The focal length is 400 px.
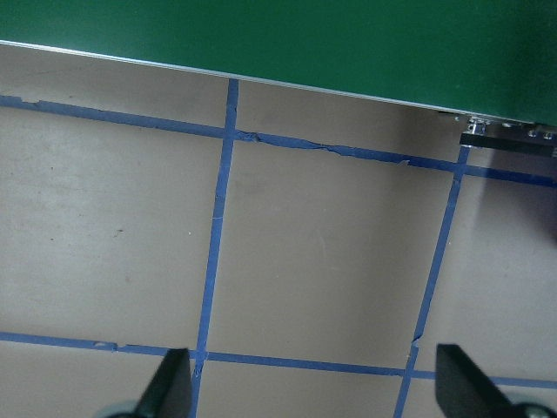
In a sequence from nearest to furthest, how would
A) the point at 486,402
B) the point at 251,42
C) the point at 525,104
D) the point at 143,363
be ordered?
1. the point at 486,402
2. the point at 251,42
3. the point at 525,104
4. the point at 143,363

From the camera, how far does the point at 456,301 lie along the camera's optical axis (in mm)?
453

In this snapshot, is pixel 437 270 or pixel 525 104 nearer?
pixel 525 104

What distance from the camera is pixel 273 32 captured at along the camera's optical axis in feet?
1.01

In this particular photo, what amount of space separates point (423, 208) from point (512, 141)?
10.4 centimetres

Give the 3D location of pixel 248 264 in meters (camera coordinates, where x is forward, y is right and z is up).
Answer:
(0.424, -0.033, -0.058)

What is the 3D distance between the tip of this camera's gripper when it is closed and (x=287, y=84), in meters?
0.22

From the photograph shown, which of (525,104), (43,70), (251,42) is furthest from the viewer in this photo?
(43,70)

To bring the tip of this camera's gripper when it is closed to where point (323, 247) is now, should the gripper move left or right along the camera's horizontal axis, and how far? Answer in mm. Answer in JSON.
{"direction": "right", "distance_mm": 34}

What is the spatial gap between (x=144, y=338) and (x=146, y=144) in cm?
20.7

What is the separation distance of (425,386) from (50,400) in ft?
1.40

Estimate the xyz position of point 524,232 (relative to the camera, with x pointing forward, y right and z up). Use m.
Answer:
(0.440, 0.266, -0.026)

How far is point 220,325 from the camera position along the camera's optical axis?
0.44 metres

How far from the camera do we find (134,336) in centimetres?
43.4

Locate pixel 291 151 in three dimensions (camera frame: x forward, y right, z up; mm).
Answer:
(400, 11, 57)

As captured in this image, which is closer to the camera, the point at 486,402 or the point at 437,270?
the point at 486,402

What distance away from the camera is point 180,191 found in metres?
0.40

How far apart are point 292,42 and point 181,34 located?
84 mm

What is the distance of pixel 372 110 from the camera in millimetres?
397

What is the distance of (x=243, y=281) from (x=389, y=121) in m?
0.22

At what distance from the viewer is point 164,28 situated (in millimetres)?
301

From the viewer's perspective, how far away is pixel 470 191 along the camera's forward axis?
424 mm

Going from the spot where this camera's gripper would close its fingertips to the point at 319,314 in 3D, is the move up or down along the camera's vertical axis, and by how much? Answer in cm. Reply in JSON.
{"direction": "down", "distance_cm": 5.8}

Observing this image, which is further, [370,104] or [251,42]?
[370,104]

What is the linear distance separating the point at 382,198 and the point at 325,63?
0.16m

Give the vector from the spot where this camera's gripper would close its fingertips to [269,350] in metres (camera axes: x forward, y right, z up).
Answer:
(0.289, -0.024, -0.099)

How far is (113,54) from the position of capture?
0.30m
